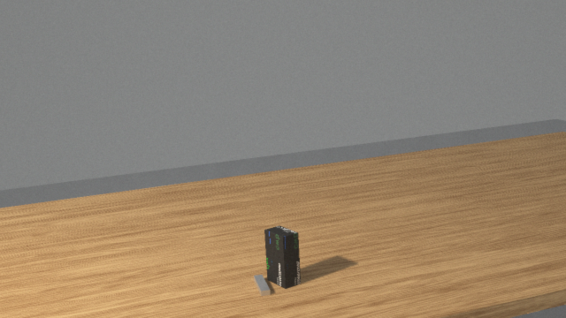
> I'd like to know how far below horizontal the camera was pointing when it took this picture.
Approx. 13 degrees.
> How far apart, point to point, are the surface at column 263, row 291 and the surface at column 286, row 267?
Approx. 5 cm.
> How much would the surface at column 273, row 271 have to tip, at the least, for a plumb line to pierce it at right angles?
Approx. 90 degrees.
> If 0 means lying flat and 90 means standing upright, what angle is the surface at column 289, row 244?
Approx. 90 degrees.
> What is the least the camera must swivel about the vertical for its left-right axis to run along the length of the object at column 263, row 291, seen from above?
Approx. 78 degrees.
